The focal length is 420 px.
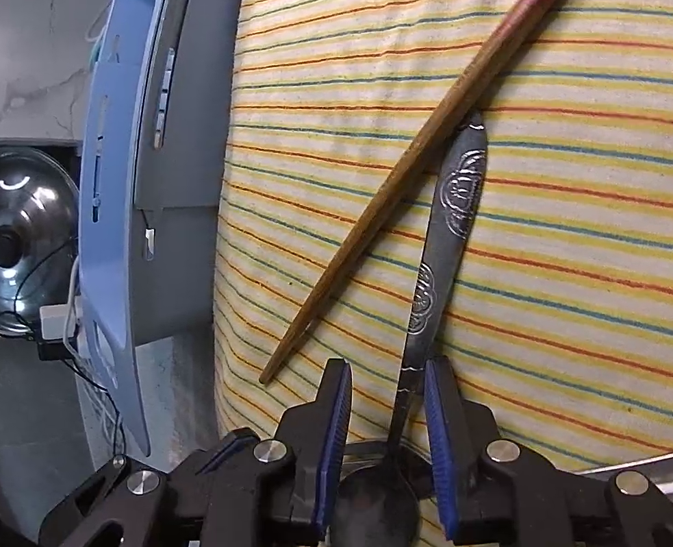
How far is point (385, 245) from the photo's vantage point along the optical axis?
13.0 centimetres

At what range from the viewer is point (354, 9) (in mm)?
132

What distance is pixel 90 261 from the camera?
315 millimetres

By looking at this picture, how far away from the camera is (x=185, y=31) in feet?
0.57

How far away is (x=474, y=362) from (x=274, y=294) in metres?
0.09

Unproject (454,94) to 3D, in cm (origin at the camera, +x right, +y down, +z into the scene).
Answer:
(3.1, -4.9, 10.4)

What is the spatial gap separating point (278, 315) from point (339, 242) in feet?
0.16

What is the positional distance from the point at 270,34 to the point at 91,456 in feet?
3.15

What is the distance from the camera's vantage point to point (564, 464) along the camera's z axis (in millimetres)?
90

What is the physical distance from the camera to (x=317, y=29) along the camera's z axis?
0.484ft

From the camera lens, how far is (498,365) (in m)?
0.10

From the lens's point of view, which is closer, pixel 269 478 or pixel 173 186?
pixel 269 478

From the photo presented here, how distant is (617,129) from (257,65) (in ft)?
0.51

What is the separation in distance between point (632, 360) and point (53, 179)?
74.0cm

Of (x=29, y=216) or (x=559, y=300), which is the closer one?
(x=559, y=300)

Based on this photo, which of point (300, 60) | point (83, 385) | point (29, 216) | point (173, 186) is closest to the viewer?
point (300, 60)

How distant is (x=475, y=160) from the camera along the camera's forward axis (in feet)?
0.34

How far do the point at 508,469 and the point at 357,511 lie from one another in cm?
8.2

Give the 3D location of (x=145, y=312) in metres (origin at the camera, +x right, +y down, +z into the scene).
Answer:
(-0.097, 0.020, 0.198)

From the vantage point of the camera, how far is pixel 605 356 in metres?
0.08

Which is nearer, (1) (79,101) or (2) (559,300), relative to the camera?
(2) (559,300)

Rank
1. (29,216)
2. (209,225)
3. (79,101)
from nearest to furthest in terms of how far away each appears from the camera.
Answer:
1. (209,225)
2. (79,101)
3. (29,216)

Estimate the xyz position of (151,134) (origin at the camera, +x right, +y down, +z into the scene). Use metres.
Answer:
(-0.088, -0.063, 0.178)
